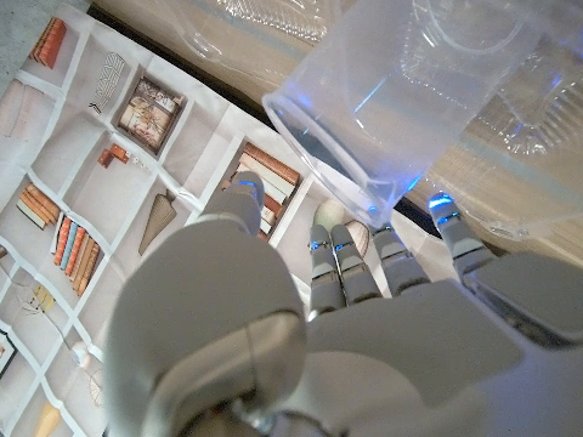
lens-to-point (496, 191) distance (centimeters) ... 25.2
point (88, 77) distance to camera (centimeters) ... 69.9
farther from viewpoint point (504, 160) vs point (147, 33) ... point (147, 33)
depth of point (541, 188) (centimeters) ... 20.9
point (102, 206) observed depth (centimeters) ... 62.3
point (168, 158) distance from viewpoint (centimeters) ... 58.3
